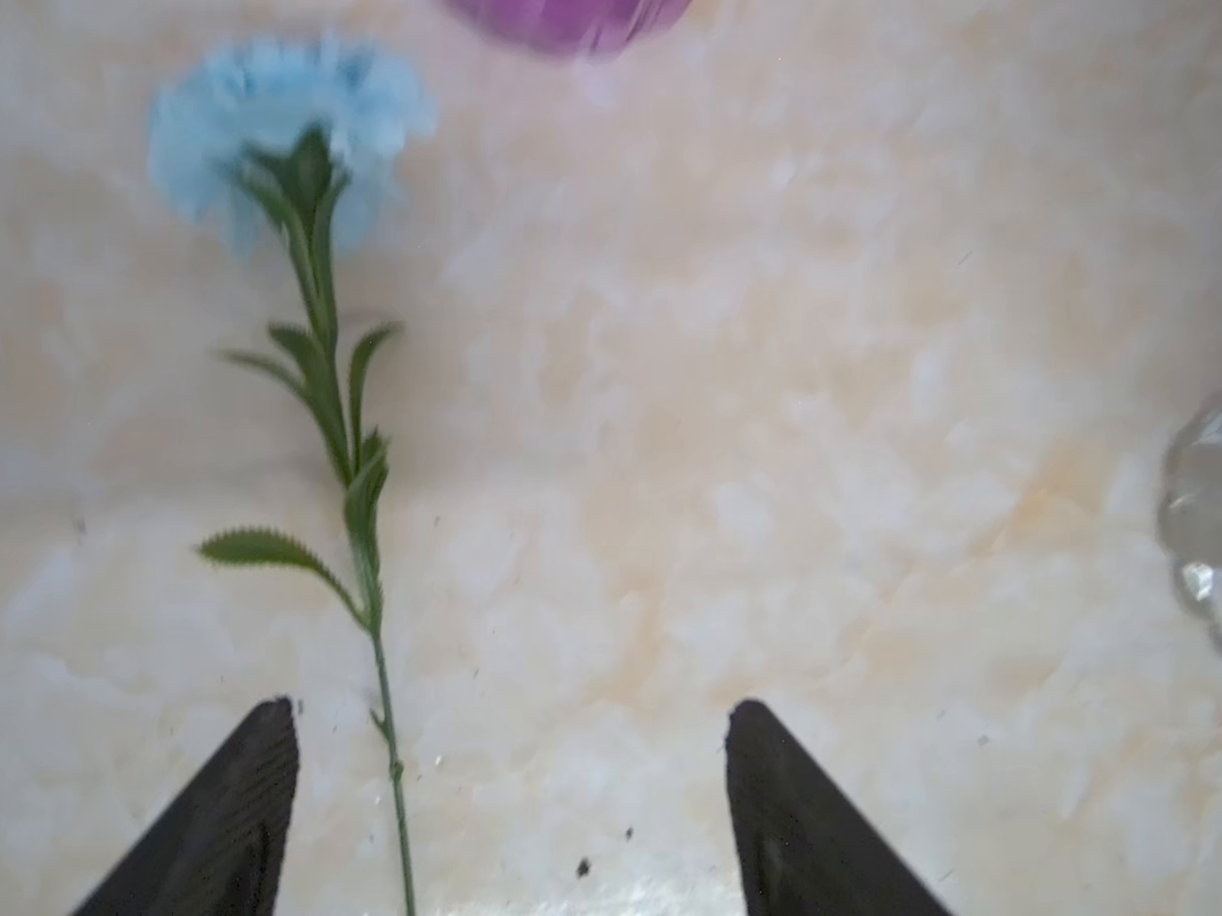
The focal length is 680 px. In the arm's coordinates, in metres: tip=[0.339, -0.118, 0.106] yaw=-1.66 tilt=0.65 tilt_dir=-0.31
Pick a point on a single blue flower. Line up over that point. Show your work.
Single blue flower: pixel (291, 128)
Going straight down, the gripper lands at: (456, 608)
Offset right in the image ≈ -0.044 m
Offset up in the image ≈ 0.111 m
Image right, in the arm's axes = (cos(yaw), sin(yaw)) = (cos(-1.66), sin(-1.66)) = (-0.089, -0.996)
Image up, in the arm's axes = (-sin(yaw), cos(yaw)) = (0.996, -0.089)
Move = offset right × image right + offset up × image up = -0.044 × (-0.089, -0.996) + 0.111 × (0.996, -0.089) = (0.114, 0.034) m
New position = tip + move = (0.339, -0.118) + (0.114, 0.034) = (0.453, -0.084) m
Distance to move = √(0.114² + 0.034²) = 0.119 m
Lined up before the move (within 0.02 m)? 0.119 ≥ 0.02, so no
